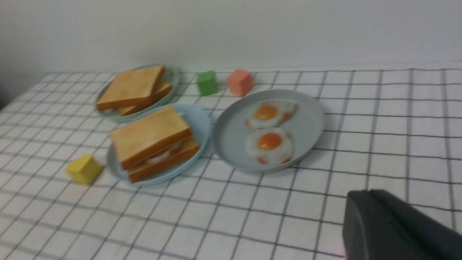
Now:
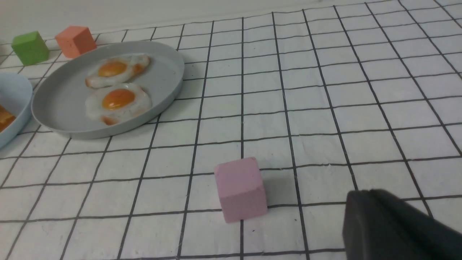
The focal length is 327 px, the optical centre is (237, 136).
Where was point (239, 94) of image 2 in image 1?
[367, 153]
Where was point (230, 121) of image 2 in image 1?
[356, 178]
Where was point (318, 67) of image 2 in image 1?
[445, 138]
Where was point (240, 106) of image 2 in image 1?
[366, 165]
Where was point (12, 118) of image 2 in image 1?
[198, 146]
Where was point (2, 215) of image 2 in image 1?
[192, 219]
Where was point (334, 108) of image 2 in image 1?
[455, 186]
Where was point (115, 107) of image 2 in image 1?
[266, 148]
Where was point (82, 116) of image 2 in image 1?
[243, 152]
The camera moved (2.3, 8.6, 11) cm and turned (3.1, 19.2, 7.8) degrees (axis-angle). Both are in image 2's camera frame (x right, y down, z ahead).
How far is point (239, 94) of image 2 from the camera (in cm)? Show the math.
Same point in image 1: (367, 153)
Lens distortion: small
With the camera's turn undone = (367, 153) rotated by (-3.1, -19.2, -7.8) degrees = (254, 160)
Disparity in y = 160 - 94 = 66 px
Pixels from centre = 160 - 136 = 24 px
Depth = (focal length × move down - pixels from centre × move ahead) / disparity = (327 × 8.6 - 24 × 11) / 66 = (2812.2 - 264) / 66 = 2548.2 / 66 = 38.6 cm
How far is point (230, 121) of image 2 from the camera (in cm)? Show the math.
Same point in image 1: (356, 178)
Lens distortion: small
With the camera's turn undone = (356, 178) rotated by (-3.1, -19.2, -7.8) degrees = (248, 185)
Disparity in y = 185 - 121 = 64 px
Pixels from centre = 185 - 136 = 49 px
Depth = (focal length × move down - pixels from centre × move ahead) / disparity = (327 × 8.6 - 49 × 11) / 64 = (2812.2 - 539) / 64 = 2273.2 / 64 = 35.5 cm
